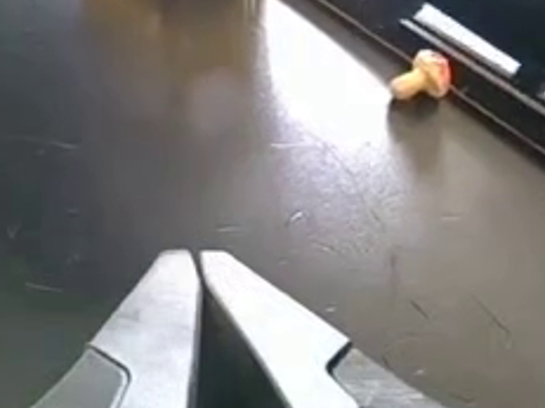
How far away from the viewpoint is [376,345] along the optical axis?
1.124ft

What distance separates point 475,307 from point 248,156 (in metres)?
0.137

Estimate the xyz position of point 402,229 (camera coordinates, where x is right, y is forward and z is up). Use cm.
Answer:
(6.3, 40.3, -1.2)

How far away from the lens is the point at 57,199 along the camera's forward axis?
1.210 ft

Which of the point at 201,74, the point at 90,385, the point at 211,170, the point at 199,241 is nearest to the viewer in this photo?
the point at 90,385

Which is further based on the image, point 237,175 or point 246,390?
point 237,175

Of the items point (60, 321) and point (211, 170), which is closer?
point (60, 321)

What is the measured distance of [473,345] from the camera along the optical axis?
1.162 ft

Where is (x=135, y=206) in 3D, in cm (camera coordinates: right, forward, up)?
(-6.8, 37.6, -0.1)

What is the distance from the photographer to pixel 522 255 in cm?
40.5

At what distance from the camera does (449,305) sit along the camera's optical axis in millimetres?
370

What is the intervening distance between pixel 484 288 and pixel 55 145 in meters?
0.225

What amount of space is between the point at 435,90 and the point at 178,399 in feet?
1.470

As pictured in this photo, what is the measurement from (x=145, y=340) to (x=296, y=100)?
40.6cm

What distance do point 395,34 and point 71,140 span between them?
248 millimetres

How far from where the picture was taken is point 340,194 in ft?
1.360

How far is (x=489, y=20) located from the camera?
260mm

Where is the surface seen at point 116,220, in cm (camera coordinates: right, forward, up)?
(-7.6, 36.6, -0.8)

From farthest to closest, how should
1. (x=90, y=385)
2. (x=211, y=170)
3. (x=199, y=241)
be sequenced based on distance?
(x=211, y=170) → (x=199, y=241) → (x=90, y=385)

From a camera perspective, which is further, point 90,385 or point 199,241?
point 199,241

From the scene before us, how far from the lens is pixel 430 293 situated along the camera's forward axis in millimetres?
373

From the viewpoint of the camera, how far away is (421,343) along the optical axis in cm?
34.9

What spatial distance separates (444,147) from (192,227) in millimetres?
170
